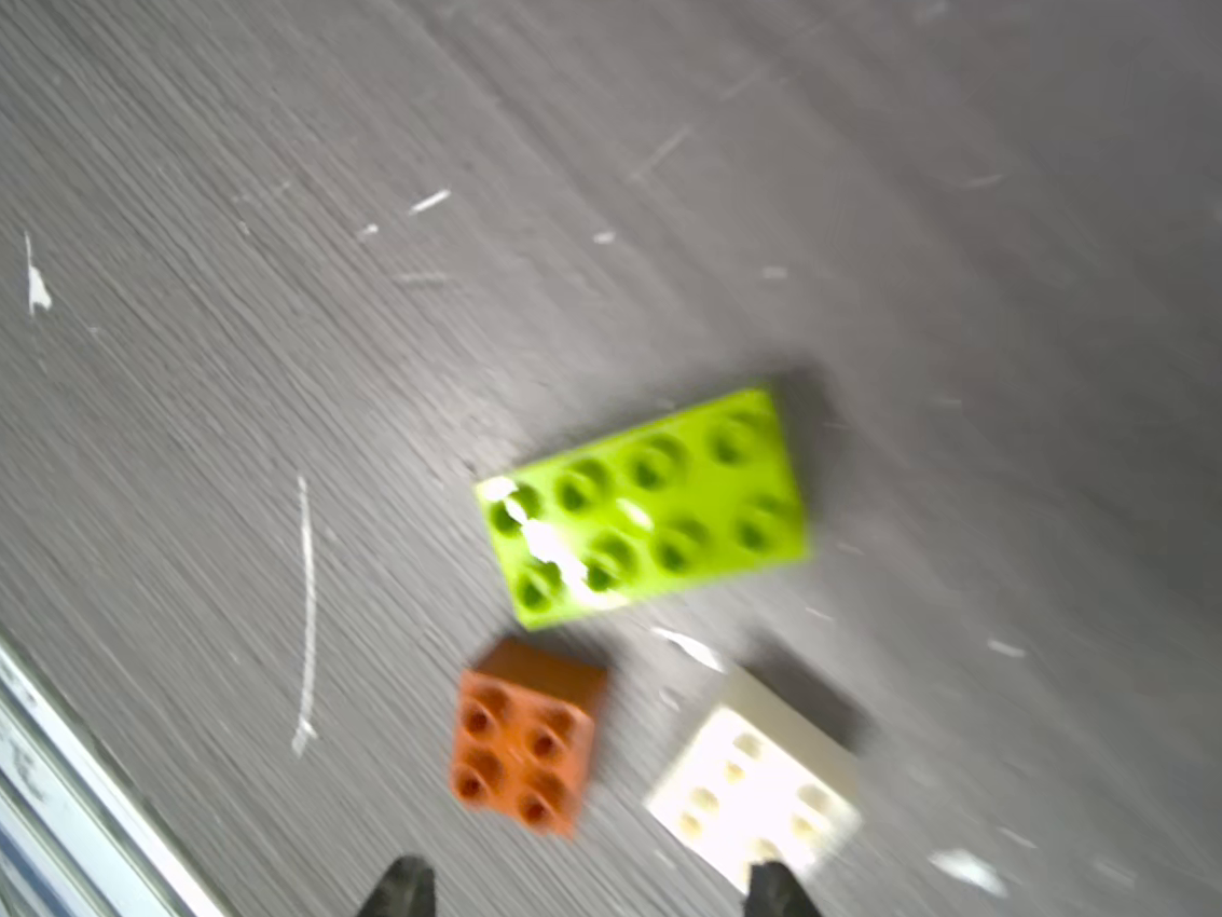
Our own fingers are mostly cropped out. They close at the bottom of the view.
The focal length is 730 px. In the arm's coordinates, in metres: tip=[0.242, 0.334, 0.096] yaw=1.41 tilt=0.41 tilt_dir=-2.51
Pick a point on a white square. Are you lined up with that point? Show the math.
White square: pixel (757, 793)
Spot straight below the gripper: (736, 693)
Offset right in the picture ≈ 0.005 m
Offset up in the picture ≈ -0.017 m
Picture right, in the arm's axes = (cos(yaw), sin(yaw)) = (cos(1.41), sin(1.41)) = (0.160, 0.987)
Picture up, in the arm's axes = (-sin(yaw), cos(yaw)) = (-0.987, 0.160)
Move = offset right × picture right + offset up × picture up = 0.005 × (0.160, 0.987) + (-0.017) × (-0.987, 0.160) = (0.018, 0.002) m
Target = tip + move = (0.242, 0.334) + (0.018, 0.002) = (0.260, 0.336) m
Distance to move = √(0.018² + 0.002²) = 0.018 m
Lined up (within 0.02 m)? 0.018 < 0.02, so yes
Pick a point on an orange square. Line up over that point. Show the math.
Orange square: pixel (530, 753)
Spot straight below the gripper: (736, 693)
Offset right in the picture ≈ -0.044 m
Offset up in the picture ≈ -0.016 m
Picture right, in the arm's axes = (cos(yaw), sin(yaw)) = (cos(1.41), sin(1.41)) = (0.160, 0.987)
Picture up, in the arm's axes = (-sin(yaw), cos(yaw)) = (-0.987, 0.160)
Move = offset right × picture right + offset up × picture up = -0.044 × (0.160, 0.987) + (-0.016) × (-0.987, 0.160) = (0.009, -0.046) m
Target = tip + move = (0.242, 0.334) + (0.009, -0.046) = (0.251, 0.288) m
Distance to move = √(0.009² + (-0.046)²) = 0.047 m
Lined up to begin with (within 0.02 m)? 0.047 ≥ 0.02, so no
